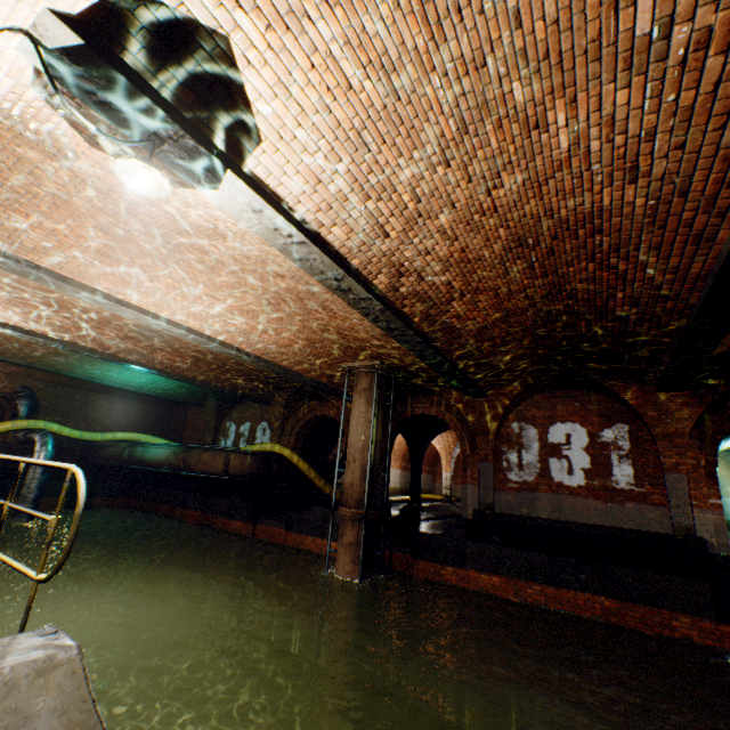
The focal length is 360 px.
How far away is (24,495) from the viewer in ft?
43.6

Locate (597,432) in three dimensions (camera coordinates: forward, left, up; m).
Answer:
(11.24, -7.15, -2.09)

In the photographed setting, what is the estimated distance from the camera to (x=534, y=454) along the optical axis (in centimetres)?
1196

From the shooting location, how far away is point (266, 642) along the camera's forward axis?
1238cm

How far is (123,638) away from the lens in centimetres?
1347

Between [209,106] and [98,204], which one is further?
[98,204]

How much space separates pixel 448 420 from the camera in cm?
1382

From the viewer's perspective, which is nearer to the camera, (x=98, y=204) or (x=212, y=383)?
(x=98, y=204)

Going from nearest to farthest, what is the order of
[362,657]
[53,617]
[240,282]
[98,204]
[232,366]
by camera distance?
[98,204], [240,282], [362,657], [232,366], [53,617]

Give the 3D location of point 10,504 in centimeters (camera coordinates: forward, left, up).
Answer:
(315, 306, -121)

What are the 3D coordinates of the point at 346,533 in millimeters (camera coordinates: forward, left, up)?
(9984, 515, -4602)

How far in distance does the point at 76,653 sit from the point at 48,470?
15.7 meters

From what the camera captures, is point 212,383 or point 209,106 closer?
point 209,106

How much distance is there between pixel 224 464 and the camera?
14.2 metres

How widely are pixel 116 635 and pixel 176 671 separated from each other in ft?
12.3

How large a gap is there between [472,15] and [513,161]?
1.48m

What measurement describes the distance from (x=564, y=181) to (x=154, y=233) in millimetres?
5758

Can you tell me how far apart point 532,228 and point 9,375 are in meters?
22.4

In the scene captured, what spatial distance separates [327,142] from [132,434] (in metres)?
18.9

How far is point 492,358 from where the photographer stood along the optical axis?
31.0ft

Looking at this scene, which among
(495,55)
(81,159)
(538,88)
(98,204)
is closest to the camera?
(495,55)

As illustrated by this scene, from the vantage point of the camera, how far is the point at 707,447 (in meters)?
9.85

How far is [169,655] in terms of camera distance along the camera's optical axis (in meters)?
12.5
